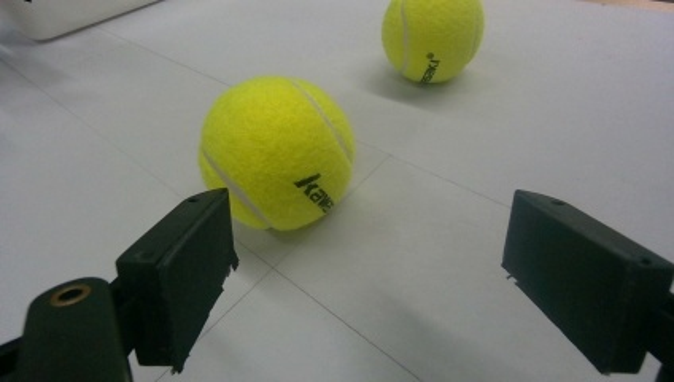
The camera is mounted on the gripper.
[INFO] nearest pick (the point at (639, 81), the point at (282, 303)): The point at (282, 303)
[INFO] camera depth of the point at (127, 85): 0.279m
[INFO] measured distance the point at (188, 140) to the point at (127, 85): 0.108m
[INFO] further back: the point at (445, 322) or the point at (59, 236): The point at (59, 236)
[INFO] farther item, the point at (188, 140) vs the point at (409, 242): The point at (188, 140)
